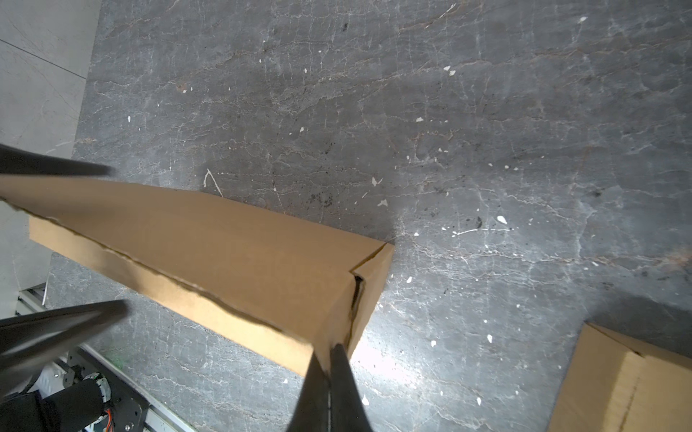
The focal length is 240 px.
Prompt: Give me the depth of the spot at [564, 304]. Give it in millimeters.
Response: about 211 millimeters

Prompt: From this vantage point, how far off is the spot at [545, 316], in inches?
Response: about 8.5 inches

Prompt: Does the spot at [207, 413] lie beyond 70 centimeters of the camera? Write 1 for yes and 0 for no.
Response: 0

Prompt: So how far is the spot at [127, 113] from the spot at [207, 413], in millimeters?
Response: about 465 millimeters

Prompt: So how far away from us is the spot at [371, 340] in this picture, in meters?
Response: about 0.264 meters

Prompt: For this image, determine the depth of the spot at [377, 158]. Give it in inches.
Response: about 10.6 inches

